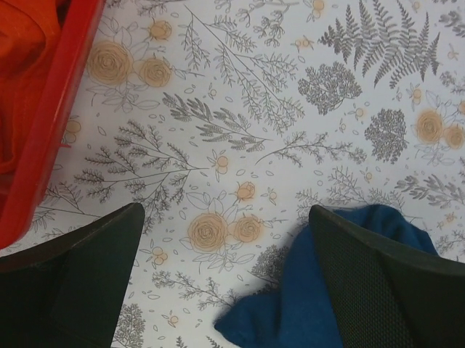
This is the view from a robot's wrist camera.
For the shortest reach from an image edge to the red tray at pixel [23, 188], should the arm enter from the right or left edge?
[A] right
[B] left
B
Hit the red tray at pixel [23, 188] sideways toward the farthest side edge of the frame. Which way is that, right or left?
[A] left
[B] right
B
